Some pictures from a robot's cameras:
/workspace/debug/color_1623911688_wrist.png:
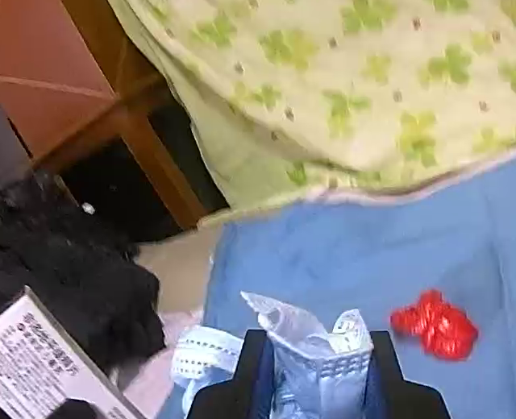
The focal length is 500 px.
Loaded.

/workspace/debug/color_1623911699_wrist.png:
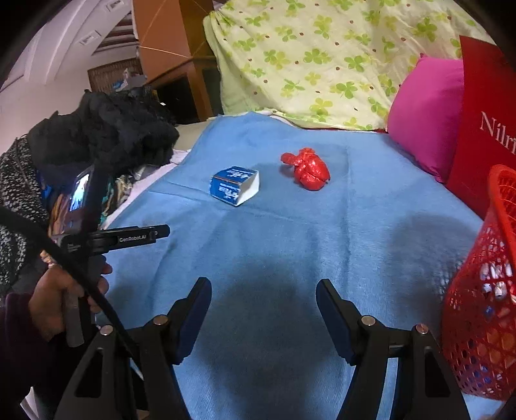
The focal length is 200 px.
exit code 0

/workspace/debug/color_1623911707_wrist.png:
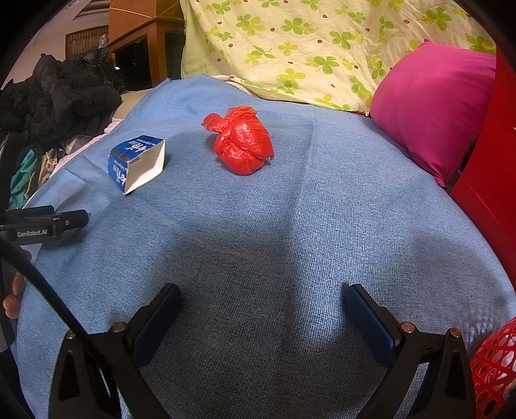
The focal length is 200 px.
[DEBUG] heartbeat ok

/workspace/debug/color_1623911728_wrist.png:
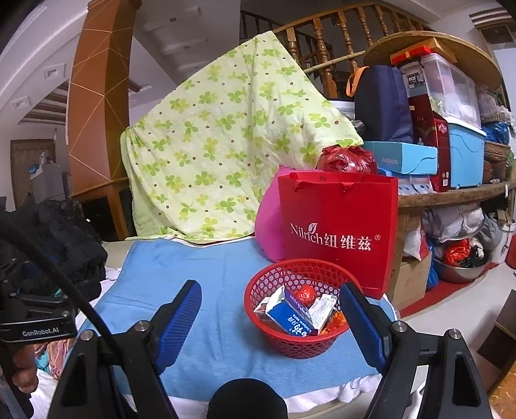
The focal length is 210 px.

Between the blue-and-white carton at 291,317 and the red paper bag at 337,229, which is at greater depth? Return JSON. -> {"value": "red paper bag"}
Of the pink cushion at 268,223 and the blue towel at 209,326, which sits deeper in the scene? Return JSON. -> {"value": "pink cushion"}
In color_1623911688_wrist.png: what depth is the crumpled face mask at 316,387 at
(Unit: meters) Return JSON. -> {"value_m": 0.112}
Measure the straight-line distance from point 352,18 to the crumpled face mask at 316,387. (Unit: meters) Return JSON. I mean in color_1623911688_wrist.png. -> {"value_m": 1.100}
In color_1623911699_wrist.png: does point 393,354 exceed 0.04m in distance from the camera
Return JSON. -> {"value": true}
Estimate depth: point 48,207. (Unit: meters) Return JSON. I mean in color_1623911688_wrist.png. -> {"value_m": 1.217}
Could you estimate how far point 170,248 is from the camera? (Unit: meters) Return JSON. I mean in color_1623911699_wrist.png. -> {"value_m": 0.294}
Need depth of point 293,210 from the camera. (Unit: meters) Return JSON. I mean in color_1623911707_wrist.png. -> {"value_m": 0.155}
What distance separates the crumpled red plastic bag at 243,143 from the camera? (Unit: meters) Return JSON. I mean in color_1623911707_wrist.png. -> {"value_m": 0.171}
